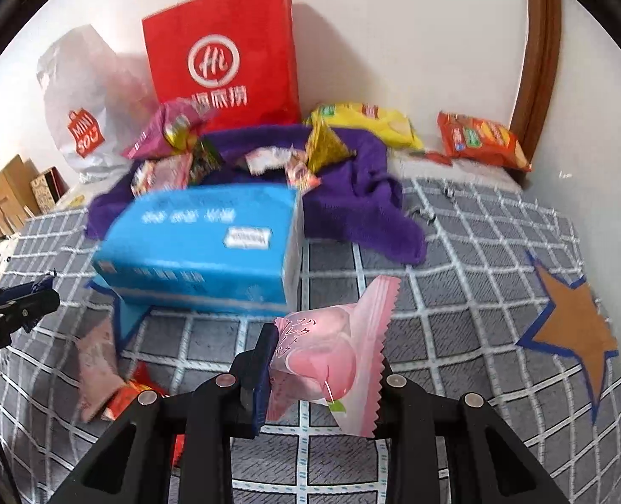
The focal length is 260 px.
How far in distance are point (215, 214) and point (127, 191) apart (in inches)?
8.53

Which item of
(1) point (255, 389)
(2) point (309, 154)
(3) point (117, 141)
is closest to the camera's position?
(1) point (255, 389)

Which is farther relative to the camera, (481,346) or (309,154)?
(309,154)

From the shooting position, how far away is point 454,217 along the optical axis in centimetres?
24.5

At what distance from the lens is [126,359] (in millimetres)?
148

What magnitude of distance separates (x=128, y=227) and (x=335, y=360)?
179mm

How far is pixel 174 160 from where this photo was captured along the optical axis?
0.25 meters

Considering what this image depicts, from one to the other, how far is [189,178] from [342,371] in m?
0.26

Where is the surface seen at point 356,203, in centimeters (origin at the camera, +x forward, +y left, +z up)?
(20.5, -3.7, 3.9)

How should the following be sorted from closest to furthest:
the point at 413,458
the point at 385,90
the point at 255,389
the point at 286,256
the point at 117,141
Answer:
the point at 413,458
the point at 255,389
the point at 286,256
the point at 117,141
the point at 385,90

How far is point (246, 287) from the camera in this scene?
145mm

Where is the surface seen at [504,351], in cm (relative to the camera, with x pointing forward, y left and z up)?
(14.2, -14.2, -7.1)

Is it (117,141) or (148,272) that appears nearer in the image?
(148,272)

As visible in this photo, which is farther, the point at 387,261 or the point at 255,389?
the point at 387,261

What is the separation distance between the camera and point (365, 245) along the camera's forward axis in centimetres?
21.9

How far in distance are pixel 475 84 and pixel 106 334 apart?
654 mm

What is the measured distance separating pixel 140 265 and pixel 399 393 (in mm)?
160

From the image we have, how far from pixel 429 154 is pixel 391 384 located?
1.310ft

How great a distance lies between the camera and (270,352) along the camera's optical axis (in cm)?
9.2

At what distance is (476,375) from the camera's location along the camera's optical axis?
0.439 feet

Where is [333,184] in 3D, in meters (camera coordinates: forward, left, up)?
(0.278, -0.025, 0.074)

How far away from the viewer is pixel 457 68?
1.119 ft

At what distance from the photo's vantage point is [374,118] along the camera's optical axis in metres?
0.37
